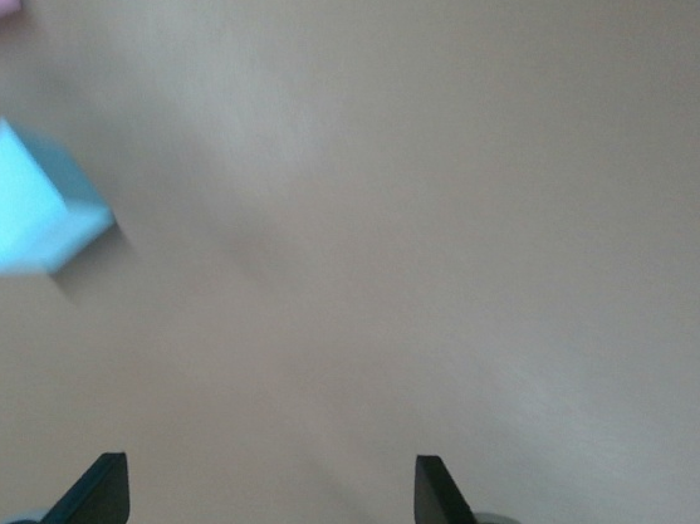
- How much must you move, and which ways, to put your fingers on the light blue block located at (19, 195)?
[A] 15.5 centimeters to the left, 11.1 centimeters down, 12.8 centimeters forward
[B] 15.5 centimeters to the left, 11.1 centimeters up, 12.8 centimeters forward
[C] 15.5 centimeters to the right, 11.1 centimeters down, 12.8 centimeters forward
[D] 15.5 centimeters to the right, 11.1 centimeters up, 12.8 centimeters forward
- [B]
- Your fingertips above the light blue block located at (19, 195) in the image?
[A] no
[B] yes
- [A]
